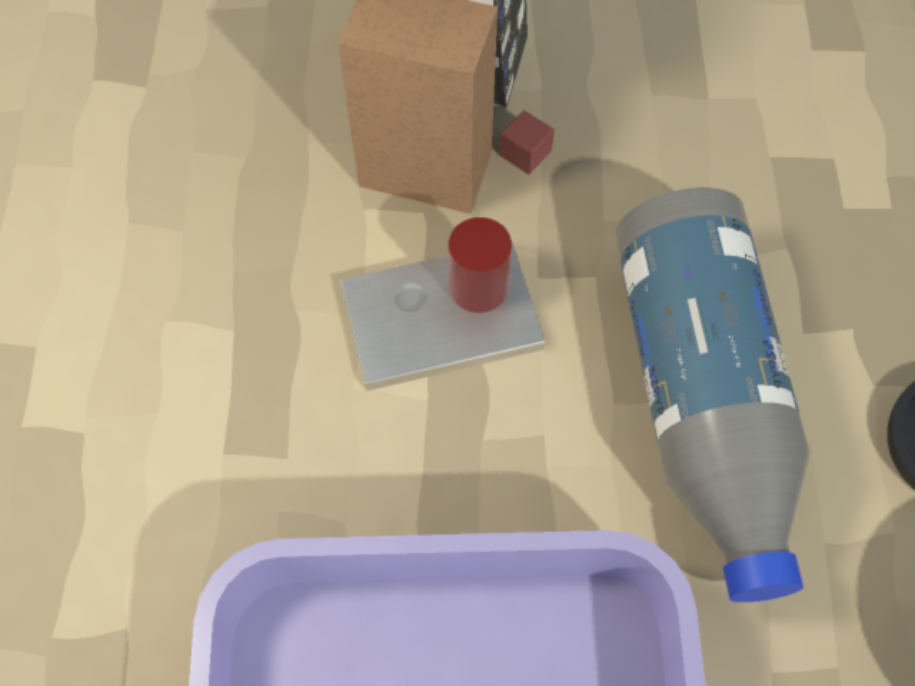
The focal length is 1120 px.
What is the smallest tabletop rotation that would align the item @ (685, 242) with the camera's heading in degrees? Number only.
6
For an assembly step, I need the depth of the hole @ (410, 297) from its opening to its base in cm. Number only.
0.5
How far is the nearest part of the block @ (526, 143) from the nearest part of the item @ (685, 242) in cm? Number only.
6.5
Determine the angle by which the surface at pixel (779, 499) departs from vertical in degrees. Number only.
52
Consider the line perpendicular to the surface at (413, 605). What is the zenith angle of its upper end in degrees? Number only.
0
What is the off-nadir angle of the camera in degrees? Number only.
26
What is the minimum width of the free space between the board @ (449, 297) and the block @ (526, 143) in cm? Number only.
4.5
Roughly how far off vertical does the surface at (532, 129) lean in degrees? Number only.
90
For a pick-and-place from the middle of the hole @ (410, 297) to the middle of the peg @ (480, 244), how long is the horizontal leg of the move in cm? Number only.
3.4
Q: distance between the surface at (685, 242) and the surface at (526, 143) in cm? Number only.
11.3
